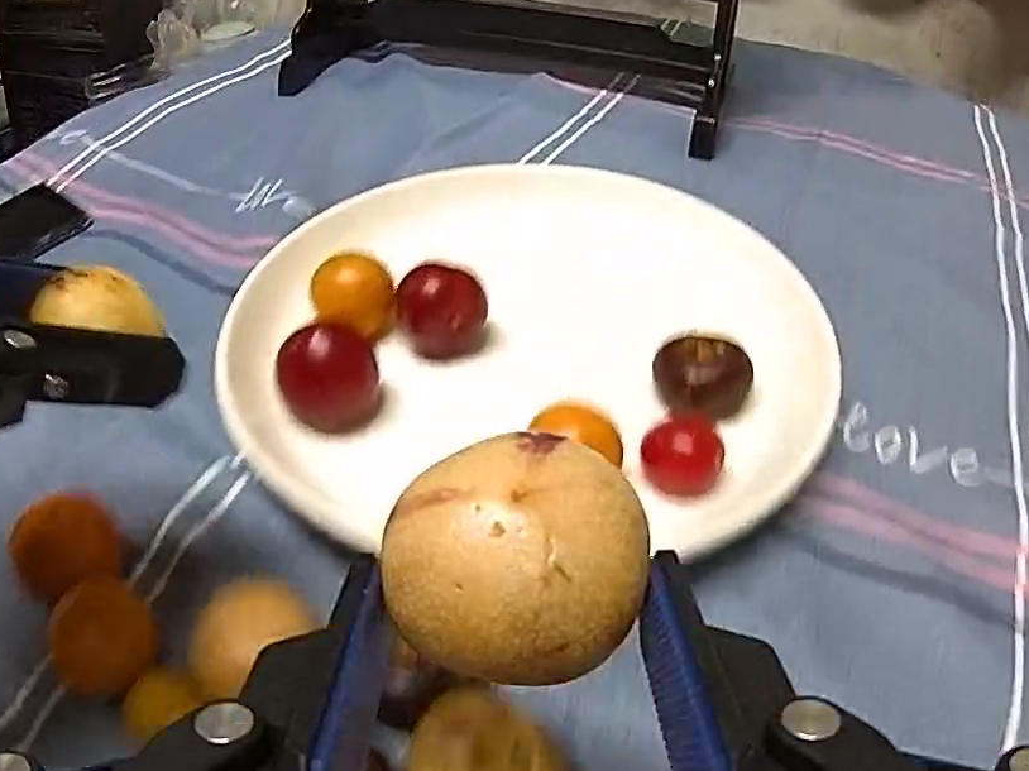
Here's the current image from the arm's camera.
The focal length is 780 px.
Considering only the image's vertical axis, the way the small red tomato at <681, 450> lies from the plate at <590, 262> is down.
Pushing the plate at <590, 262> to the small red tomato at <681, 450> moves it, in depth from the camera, closer
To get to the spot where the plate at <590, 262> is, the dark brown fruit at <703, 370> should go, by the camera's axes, 3.7cm to the left, 5.6cm up and 8.7cm forward.
